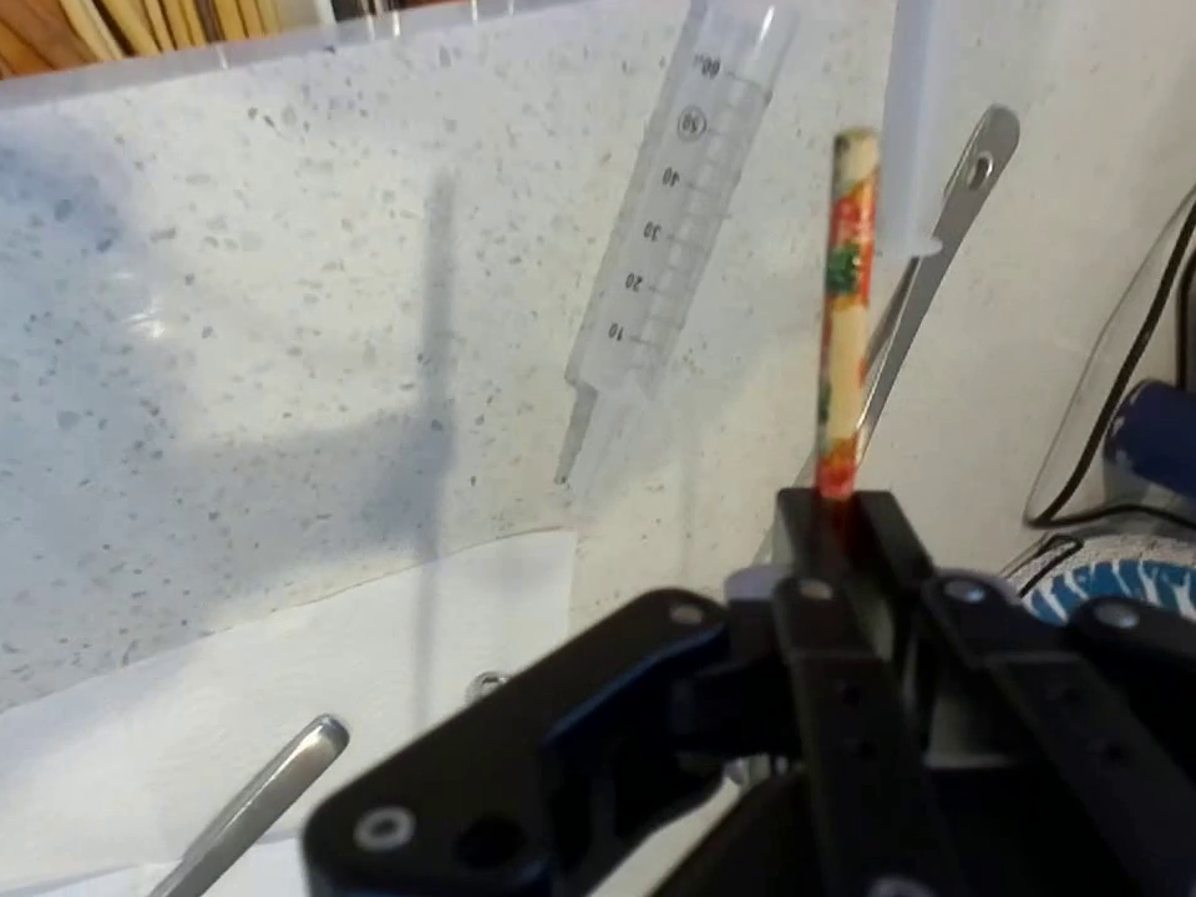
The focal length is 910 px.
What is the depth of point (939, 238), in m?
0.43
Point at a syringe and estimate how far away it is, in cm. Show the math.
Location: (662, 224)
Endpoints: (613, 227), (708, 261)
Size in pixels = sqrt((708 - 613)^2 + (261 - 227)^2) = 101 px
Physical size ≈ 3.4 cm
Depth = focal length * physical size / size in pixels = 910 * 3.4 / 101 = 30.6 cm
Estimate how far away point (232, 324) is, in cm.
23.9
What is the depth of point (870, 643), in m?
0.11
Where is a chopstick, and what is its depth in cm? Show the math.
Location: (845, 298)
Endpoints: (835, 499), (858, 128)
Size in pixels = sqrt((858 - 835)^2 + (499 - 128)^2) = 372 px
Physical size ≈ 6.3 cm
Depth = focal length * physical size / size in pixels = 910 * 6.3 / 372 = 15.4 cm
